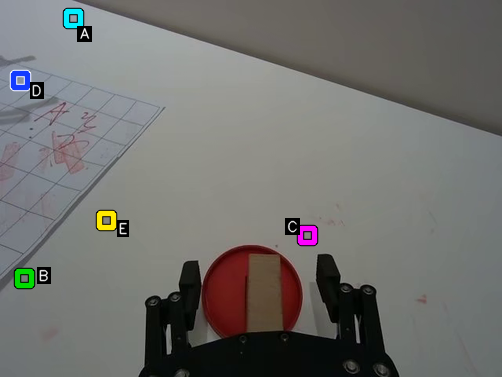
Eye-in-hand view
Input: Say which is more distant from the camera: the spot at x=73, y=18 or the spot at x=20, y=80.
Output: the spot at x=73, y=18
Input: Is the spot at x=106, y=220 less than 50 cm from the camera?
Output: yes
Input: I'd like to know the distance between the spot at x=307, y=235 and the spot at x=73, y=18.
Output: roughly 37.4 cm
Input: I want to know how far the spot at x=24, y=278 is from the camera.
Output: roughly 19.9 cm
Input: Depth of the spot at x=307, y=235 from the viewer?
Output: roughly 23.5 cm
